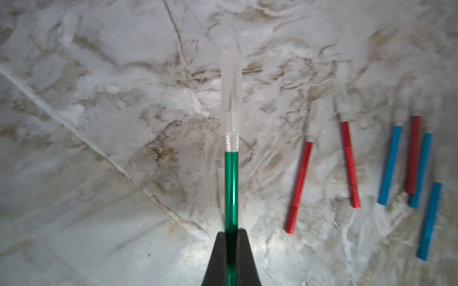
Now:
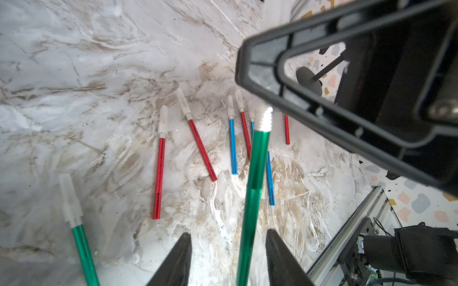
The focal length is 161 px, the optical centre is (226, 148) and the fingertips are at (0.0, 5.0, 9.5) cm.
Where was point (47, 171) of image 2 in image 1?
[210, 159]
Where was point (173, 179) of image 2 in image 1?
[310, 192]
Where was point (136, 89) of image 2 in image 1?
[290, 72]
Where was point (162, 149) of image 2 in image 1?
[307, 155]
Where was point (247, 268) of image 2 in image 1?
out of view
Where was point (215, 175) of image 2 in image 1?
[358, 199]
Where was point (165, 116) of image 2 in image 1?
[318, 113]
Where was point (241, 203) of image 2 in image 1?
[379, 243]
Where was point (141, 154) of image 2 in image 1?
[284, 156]
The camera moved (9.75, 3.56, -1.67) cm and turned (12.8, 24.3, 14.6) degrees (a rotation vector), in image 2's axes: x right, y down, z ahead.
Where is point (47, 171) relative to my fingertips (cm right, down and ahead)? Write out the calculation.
Same point in image 1: (210, 159)
Lens distortion: small
With the camera's turn undone = (210, 159) rotated by (-12.8, -24.3, -14.6) degrees = (140, 215)
Parallax in x = 140 - 47 = 93 px
Pixels from centre = 140 - 226 = -86 px
Depth = (focal length · move right - pixels from centre · move ahead) / parallax = (161 · 9.75 - (-86) · (-1.67)) / 93 = (1569.75 - 143.62) / 93 = 1426.13 / 93 = 15.3 cm
Right of the camera = (x - centre x) · depth / focal length = (47 - 226) · 15.3 / 161 = -17.0 cm
Down from the camera = (y - centre y) · depth / focal length = (171 - 148) · 15.3 / 161 = 2.2 cm
From the fingertips = (right, down, depth) - fingertips = (-17.0, 2.2, 15.3) - (0.0, 5.0, 9.5) = (-17.0, -2.8, 5.8) cm
Between the fingers? no
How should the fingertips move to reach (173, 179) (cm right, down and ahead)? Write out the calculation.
Same point in image 1: (310, 192)
Lens distortion: small
With the camera's turn undone = (310, 192) rotated by (-12.8, -24.3, -14.6) degrees = (250, 211)
Parallax in x = 250 - 173 = 77 px
Pixels from centre = 250 - 226 = 24 px
Depth = (focal length · move right - pixels from centre · move ahead) / parallax = (161 · 9.75 - 24 · (-1.67)) / 77 = (1569.75 - (-40.08)) / 77 = 1609.83 / 77 = 20.9 cm
Right of the camera ≈ -6.9 cm
Down from the camera ≈ 3.7 cm
From the fingertips = (right, down, depth) - fingertips = (-6.9, 3.7, 20.9) - (0.0, 5.0, 9.5) = (-6.9, -1.3, 11.4) cm
Between the fingers? no
